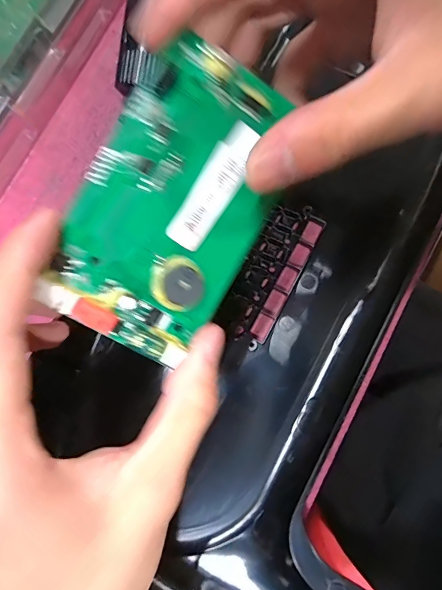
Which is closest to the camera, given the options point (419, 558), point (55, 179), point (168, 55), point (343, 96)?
point (343, 96)

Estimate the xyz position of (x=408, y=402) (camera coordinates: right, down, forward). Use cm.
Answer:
(17.6, 10.1, 39.8)

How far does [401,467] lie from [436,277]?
0.953ft

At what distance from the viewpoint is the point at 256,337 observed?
23.5cm

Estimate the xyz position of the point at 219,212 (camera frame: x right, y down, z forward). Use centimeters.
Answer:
(0.0, -3.0, 15.4)

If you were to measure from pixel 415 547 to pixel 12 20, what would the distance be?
50.7 cm

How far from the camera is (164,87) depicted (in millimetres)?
146

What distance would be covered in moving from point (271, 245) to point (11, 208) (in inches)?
6.44

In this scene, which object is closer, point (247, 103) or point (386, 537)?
point (247, 103)

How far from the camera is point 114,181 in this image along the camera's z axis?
14.5 cm

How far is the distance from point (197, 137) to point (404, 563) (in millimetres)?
404

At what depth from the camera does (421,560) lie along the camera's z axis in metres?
0.364

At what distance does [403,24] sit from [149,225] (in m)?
0.097

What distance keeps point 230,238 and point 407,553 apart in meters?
0.365

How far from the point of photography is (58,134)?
0.896 feet

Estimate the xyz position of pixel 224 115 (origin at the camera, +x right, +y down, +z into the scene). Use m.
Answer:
(0.001, -0.064, 0.150)

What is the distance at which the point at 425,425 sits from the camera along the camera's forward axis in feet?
1.271

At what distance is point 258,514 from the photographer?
219mm

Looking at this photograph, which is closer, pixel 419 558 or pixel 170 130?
pixel 170 130

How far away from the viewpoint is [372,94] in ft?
0.402

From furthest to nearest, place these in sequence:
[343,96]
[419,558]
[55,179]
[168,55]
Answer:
[419,558]
[55,179]
[168,55]
[343,96]

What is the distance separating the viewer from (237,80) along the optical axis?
151mm

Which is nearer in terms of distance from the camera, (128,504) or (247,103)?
(128,504)
